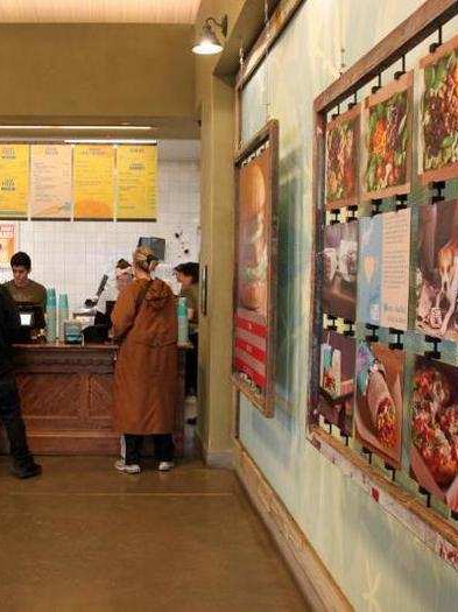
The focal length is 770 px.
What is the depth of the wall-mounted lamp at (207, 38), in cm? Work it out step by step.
Endpoints: (210, 16), (210, 55)
True size ≈ 24.7 cm
Size in pixels = 55 − 16 = 39 px
Depth = focal length × true size / size in pixels = 770 × 24.7 / 39 = 487.7 cm
